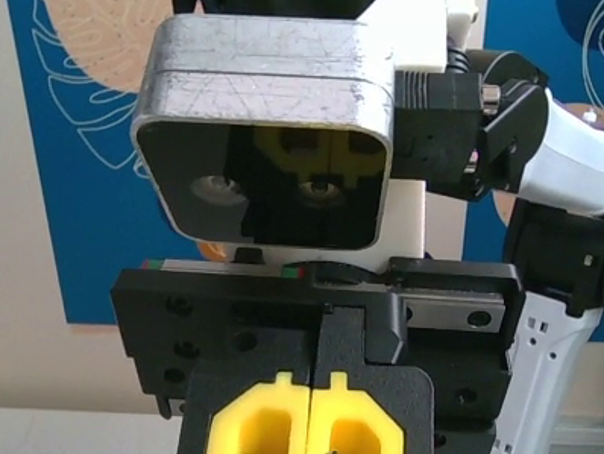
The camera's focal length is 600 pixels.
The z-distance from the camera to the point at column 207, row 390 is 0.126 metres.
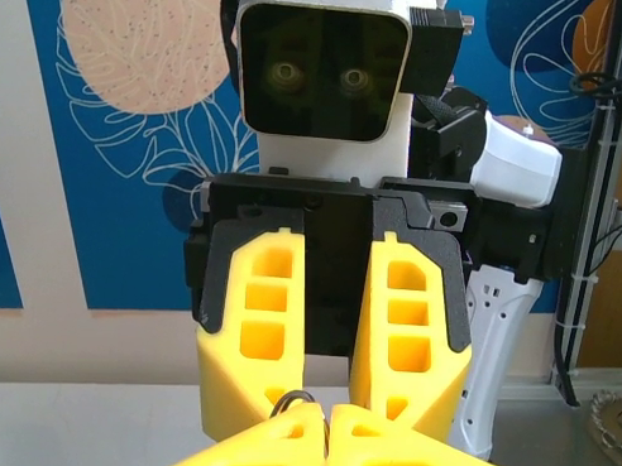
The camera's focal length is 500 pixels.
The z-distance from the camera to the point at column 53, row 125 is 0.731 metres.
